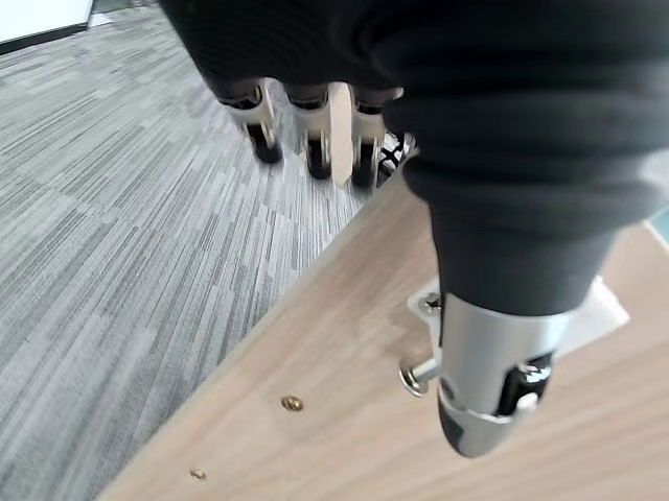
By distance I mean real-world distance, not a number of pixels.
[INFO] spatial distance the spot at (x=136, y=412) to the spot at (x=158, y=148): 1054 millimeters
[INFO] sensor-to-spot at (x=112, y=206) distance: 1008 millimeters
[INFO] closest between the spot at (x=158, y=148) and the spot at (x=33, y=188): The spot at (x=33, y=188)
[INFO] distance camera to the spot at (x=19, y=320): 675 millimeters
